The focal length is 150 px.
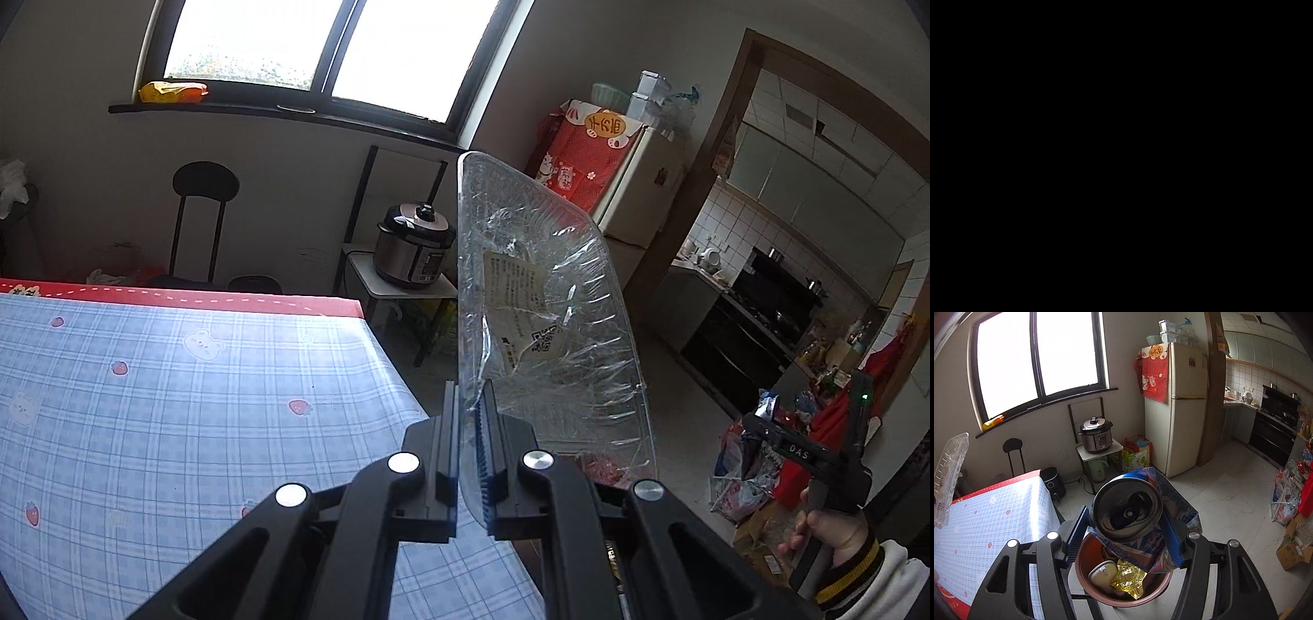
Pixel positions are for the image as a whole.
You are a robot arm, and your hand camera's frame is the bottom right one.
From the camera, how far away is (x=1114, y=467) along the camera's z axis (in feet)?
5.62

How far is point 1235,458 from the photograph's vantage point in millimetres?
1758

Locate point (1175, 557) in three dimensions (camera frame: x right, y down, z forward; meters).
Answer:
(0.030, 0.049, 0.066)

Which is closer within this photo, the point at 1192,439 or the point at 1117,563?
the point at 1117,563

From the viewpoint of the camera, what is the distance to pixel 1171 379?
38.18 inches

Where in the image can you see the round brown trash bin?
(1123,591)

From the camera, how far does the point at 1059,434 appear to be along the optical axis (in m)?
1.36

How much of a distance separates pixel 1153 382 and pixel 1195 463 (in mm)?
1078

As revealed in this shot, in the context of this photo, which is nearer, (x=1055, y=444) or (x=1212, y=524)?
(x=1212, y=524)

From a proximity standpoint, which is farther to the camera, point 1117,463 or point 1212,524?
point 1117,463

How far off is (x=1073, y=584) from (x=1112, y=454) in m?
1.28

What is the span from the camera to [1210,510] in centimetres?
115.3

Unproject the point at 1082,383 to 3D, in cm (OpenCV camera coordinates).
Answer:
(-42.9, -92.7, 134.6)

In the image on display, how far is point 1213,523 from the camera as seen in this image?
1039 mm

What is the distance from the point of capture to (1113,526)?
0.10 m

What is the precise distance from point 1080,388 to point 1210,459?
1839 mm

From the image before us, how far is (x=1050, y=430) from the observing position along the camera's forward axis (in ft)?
4.21

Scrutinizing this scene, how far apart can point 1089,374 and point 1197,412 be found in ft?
3.92
